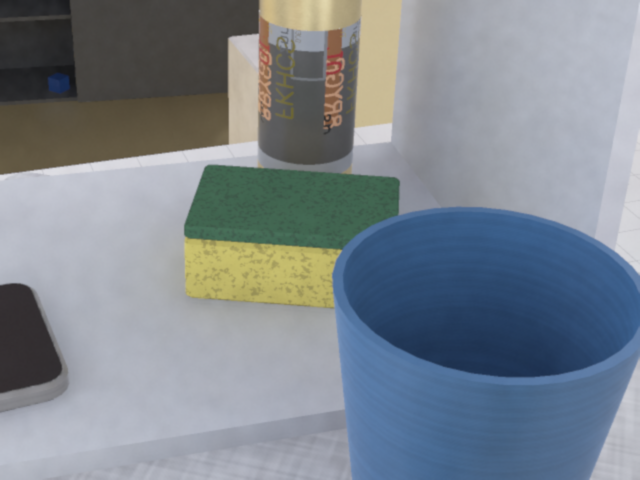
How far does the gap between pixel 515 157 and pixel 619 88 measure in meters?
0.087

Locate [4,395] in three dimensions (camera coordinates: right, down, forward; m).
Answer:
(-0.111, 0.055, 0.403)

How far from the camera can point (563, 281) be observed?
1.150 ft

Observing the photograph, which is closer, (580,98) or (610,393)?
(610,393)

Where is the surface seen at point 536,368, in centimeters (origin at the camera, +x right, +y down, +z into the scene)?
(6.9, 4.1, 36.5)

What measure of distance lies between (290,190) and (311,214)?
0.071ft

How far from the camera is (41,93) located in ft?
7.893

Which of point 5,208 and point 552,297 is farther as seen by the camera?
point 5,208

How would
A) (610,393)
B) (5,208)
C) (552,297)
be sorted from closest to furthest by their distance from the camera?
1. (610,393)
2. (552,297)
3. (5,208)

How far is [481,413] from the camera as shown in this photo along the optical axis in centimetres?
28.7

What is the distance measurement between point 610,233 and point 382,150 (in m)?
0.206

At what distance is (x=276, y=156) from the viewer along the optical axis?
20.96 inches

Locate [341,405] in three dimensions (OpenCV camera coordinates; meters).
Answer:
(0.008, 0.061, 0.417)

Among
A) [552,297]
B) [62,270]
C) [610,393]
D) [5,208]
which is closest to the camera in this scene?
[610,393]

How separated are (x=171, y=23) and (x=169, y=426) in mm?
2027

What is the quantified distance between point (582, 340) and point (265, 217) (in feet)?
0.518

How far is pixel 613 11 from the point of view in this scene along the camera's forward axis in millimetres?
378

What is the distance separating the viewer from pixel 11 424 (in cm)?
40.2

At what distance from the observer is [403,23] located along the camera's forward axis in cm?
56.7

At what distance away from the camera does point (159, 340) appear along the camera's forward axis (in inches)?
17.60

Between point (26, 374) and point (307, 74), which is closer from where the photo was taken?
point (26, 374)

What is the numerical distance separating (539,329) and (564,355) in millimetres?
11

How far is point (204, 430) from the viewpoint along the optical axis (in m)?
0.403
